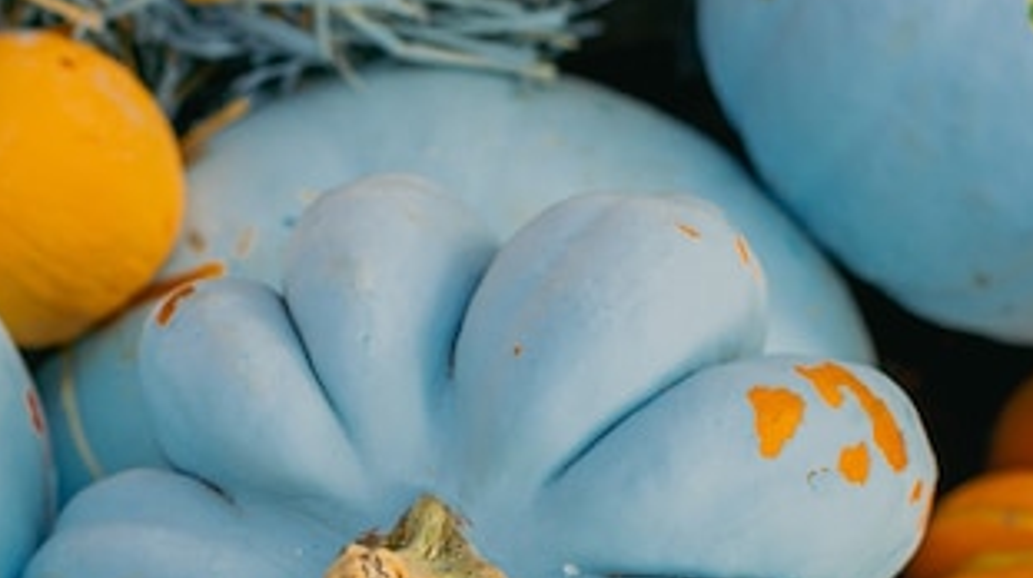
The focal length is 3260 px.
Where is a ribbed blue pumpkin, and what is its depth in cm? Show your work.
Pixel: (549, 483)
Edge pixels: (84, 489), (888, 576)
Size in pixels = √((888 - 84)² + (576 - 489)²) = 809 px
Actual size ≈ 22.5 cm
Depth = focal length · actual size / size in pixels = 3260 · 22.5 / 809 = 90.7 cm
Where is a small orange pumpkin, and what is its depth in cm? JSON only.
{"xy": [38, 177], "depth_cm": 103.4}
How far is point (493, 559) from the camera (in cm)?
90.5
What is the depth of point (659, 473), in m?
0.888
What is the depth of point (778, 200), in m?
1.140
